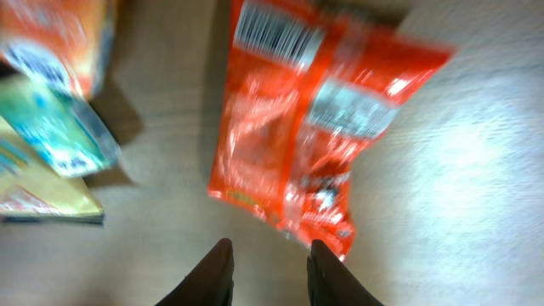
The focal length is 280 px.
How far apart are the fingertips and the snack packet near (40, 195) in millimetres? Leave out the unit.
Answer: 211
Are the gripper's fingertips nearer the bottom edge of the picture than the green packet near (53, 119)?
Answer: yes
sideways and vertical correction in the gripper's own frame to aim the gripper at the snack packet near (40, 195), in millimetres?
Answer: 177 left and 47 down
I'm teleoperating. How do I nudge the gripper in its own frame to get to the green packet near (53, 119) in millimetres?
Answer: 144 left, 15 up and 102 forward
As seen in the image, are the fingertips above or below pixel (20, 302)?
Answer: above
